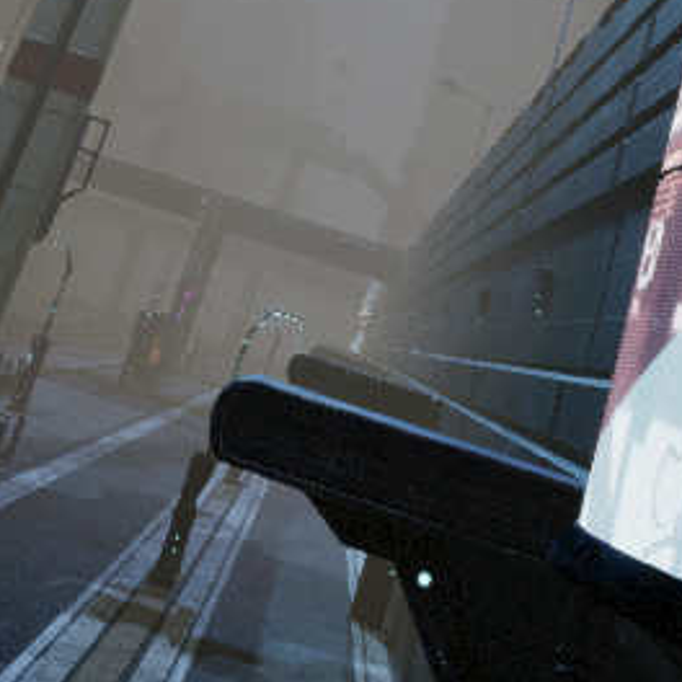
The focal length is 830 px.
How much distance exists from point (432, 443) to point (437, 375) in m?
14.7

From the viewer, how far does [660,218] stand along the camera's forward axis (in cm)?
908

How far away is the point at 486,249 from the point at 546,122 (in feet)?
12.1

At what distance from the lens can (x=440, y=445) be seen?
728 centimetres

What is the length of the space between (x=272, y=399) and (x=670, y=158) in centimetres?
492

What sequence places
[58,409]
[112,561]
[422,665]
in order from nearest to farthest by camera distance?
1. [422,665]
2. [112,561]
3. [58,409]

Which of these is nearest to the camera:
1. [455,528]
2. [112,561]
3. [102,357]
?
[455,528]

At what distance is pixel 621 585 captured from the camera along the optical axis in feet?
14.2

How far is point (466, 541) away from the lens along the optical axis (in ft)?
23.9

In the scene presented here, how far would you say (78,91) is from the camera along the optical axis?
65.2 ft

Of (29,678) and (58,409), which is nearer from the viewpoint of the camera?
(29,678)

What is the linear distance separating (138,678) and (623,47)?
38.6 ft

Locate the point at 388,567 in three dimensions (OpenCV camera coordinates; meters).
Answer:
(1.03, 4.55, 19.41)

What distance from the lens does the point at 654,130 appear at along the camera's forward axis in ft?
30.5

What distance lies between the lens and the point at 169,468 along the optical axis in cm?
2829

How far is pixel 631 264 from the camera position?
9669 mm

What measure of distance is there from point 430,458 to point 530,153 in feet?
37.7

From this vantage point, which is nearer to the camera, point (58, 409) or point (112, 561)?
point (112, 561)

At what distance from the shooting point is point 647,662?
6.69 meters

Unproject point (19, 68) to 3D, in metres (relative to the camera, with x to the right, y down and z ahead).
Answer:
(-8.12, -6.89, 19.86)

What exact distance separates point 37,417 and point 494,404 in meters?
19.8

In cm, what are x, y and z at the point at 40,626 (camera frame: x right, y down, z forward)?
(-462, 413, 1412)

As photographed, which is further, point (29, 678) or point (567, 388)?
point (29, 678)
